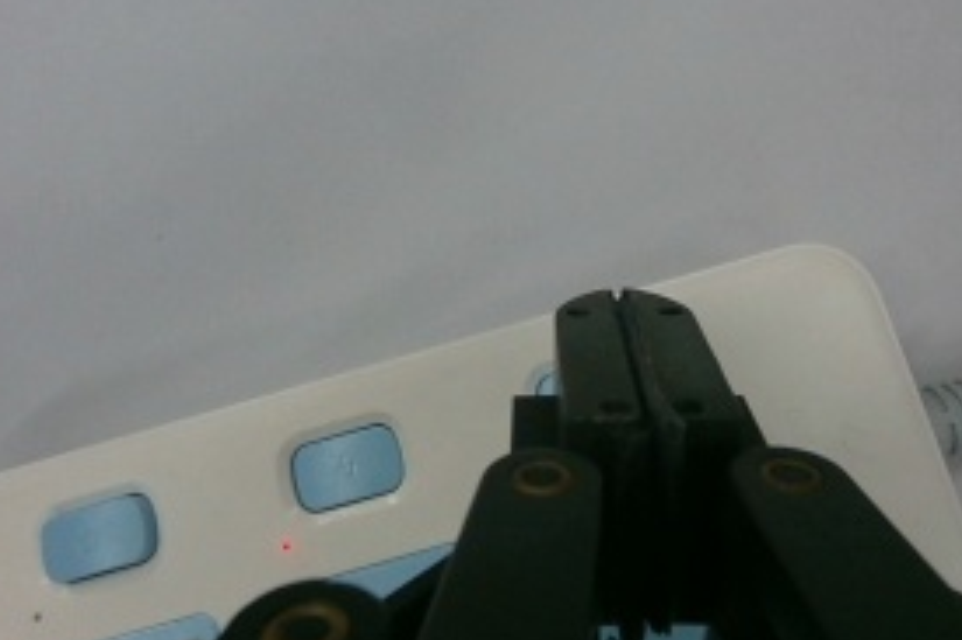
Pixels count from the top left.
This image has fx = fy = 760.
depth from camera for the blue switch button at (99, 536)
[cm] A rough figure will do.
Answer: Around 12 centimetres.
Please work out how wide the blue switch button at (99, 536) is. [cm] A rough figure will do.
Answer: 1 centimetre, roughly.
